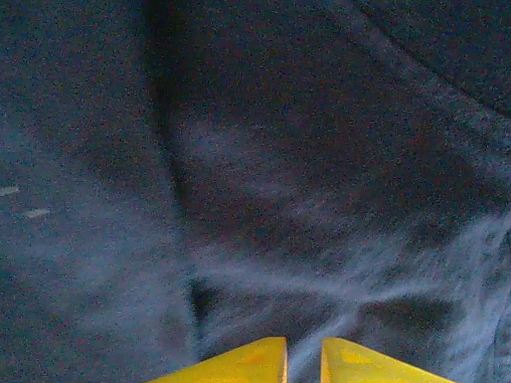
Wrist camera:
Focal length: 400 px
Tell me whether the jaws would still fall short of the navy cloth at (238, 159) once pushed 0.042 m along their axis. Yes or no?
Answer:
No.
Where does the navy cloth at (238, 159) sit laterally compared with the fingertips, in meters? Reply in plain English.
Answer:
The TCP must translate sideways to align with the navy cloth at (238, 159), by 0.016 m to the left.
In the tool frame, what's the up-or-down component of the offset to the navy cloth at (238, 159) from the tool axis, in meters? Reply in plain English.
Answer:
On the wrist cam picture, the navy cloth at (238, 159) is away from where the fingers aim, vertically, by 0.042 m up.
